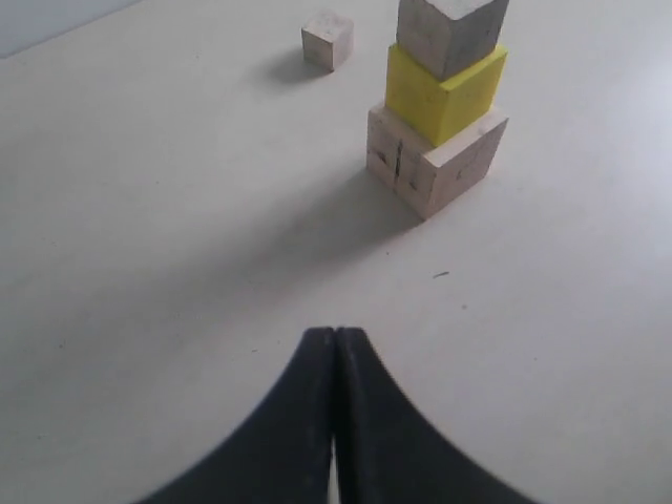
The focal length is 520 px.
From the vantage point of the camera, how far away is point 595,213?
0.46 m

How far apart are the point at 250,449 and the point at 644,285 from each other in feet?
1.44

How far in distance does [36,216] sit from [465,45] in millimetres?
391

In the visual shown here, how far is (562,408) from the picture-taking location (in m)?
0.38

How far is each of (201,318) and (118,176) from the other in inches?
6.75

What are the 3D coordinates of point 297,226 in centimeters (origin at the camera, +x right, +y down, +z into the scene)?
(-3.2, -0.2, 45.7)

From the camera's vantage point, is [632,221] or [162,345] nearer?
[162,345]

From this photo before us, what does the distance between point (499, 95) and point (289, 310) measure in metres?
0.31

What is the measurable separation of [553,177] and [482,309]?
152 millimetres

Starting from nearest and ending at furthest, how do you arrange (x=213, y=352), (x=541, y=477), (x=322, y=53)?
1. (x=541, y=477)
2. (x=213, y=352)
3. (x=322, y=53)

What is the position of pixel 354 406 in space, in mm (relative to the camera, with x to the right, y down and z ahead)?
(3, 29, 83)

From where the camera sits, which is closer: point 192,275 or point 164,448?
point 164,448

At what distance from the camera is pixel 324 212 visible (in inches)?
18.25

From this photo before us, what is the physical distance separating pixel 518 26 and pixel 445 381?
408mm

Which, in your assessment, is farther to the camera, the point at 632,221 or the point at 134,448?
the point at 632,221

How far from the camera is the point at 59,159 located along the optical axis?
501 mm

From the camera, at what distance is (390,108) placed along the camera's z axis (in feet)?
1.38

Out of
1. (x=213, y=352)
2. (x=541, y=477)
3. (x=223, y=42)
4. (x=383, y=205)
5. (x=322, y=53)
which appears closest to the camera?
(x=541, y=477)

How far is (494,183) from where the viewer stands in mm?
476

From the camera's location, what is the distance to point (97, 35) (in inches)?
23.18

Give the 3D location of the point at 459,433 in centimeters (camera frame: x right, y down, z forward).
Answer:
(8.9, 14.5, 36.8)

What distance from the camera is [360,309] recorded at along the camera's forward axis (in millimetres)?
417

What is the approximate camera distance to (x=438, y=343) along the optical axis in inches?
15.79
